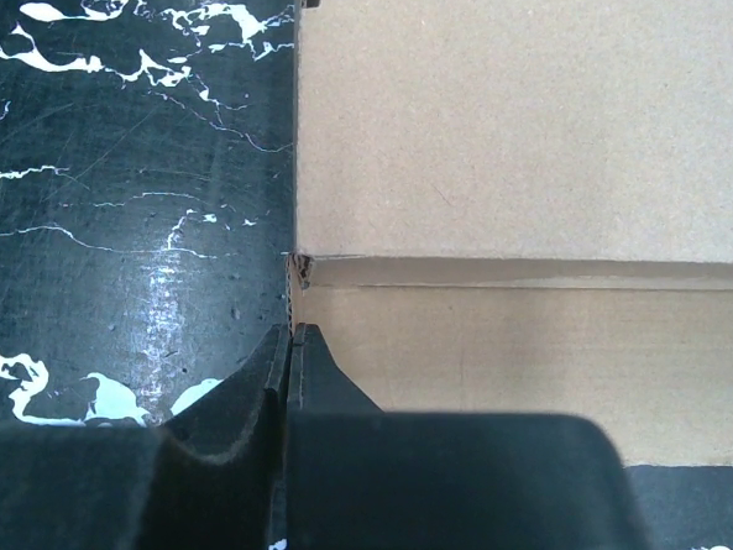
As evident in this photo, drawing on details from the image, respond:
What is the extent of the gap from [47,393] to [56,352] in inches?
0.54

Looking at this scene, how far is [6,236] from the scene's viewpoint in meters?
0.172

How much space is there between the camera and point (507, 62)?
0.138 m

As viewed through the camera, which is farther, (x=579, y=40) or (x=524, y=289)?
(x=524, y=289)

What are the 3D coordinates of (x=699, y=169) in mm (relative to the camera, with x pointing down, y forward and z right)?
(-27, 146, 86)

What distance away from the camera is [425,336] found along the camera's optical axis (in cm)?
18.8

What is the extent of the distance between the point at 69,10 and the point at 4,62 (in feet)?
0.097

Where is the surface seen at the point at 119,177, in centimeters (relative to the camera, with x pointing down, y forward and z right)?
(-3.4, 17.9, -8.6)

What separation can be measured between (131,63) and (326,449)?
0.628 ft

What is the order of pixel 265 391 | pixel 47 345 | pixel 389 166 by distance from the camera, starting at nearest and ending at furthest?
pixel 265 391 < pixel 389 166 < pixel 47 345

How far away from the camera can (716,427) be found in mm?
198

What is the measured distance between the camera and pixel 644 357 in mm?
199

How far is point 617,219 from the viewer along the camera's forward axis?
0.140 metres

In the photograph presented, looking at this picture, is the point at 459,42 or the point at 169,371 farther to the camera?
the point at 169,371

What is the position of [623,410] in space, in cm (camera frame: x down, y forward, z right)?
(4.8, 19.6, 9.0)

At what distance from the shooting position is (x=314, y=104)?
0.129 meters

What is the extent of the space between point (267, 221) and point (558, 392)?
11.8cm

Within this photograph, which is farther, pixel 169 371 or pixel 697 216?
pixel 169 371

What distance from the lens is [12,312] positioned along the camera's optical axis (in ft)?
0.558

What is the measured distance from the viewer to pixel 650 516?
0.193 metres

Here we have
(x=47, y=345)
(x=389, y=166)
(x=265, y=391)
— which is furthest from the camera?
(x=47, y=345)

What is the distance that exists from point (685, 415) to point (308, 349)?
15.2 cm

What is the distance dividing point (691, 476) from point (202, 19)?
237mm
